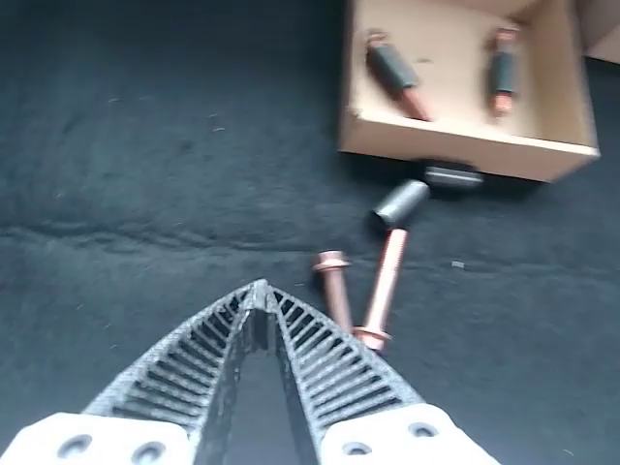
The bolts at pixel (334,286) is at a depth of 9.1 inches.
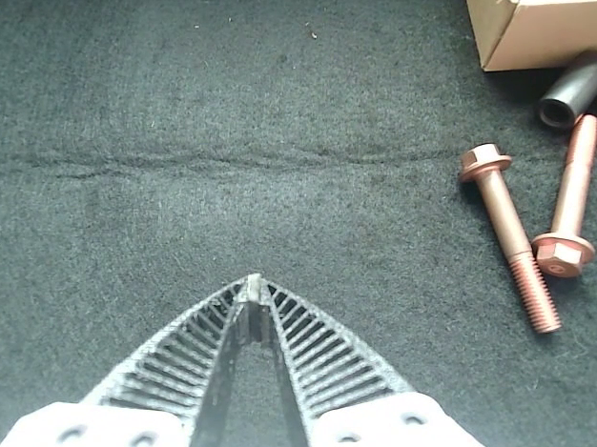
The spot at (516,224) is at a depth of 6.7 inches.
